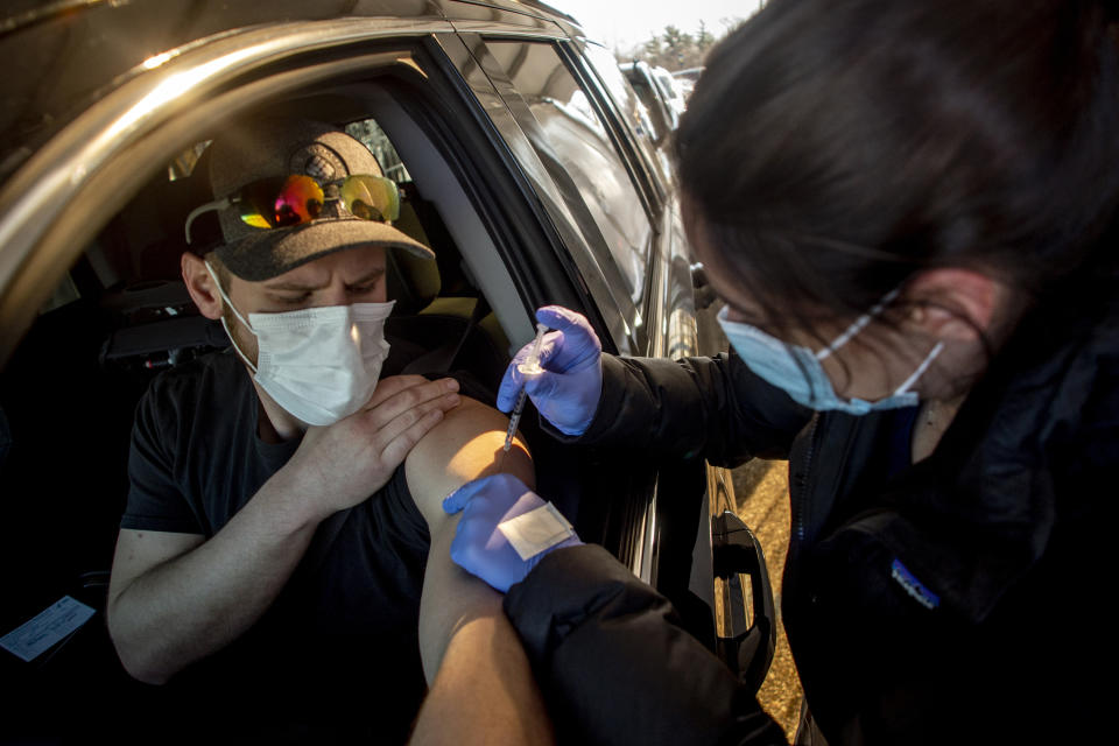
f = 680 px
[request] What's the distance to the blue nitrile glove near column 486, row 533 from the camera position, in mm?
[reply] 493 millimeters
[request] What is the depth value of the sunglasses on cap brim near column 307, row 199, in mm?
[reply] 562 millimeters
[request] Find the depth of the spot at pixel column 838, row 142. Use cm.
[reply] 33 centimeters
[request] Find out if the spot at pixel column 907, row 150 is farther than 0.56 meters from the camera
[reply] No
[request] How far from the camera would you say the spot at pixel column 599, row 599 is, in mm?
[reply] 418 millimeters
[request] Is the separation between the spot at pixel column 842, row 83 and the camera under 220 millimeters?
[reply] No
